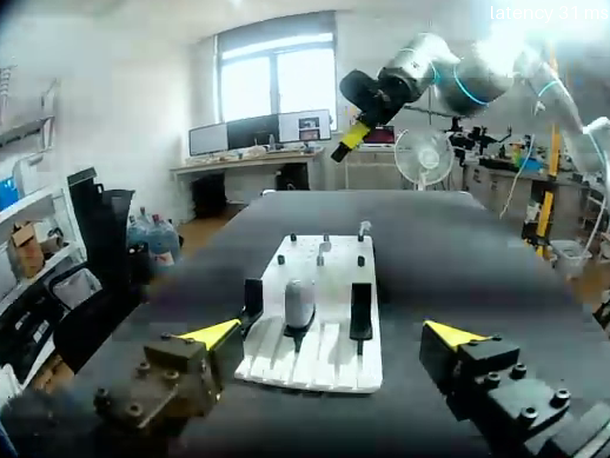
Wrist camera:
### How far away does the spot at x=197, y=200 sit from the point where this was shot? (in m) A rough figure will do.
3.1 metres.

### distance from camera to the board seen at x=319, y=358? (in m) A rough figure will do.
0.2 metres.

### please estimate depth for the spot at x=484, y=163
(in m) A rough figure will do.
1.3 metres.

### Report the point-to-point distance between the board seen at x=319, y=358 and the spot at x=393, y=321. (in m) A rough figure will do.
0.1 metres.

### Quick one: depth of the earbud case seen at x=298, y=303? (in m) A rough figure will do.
0.2 metres.

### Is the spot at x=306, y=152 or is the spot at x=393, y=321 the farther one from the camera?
The spot at x=306, y=152.

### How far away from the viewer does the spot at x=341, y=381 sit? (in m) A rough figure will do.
0.2 metres.

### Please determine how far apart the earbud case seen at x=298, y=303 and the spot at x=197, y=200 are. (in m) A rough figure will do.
3.2 metres.

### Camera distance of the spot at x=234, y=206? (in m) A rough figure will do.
3.4 metres.

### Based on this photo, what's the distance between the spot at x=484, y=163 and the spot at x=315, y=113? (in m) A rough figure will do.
1.8 metres.

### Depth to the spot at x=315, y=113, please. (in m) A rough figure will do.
2.5 metres.

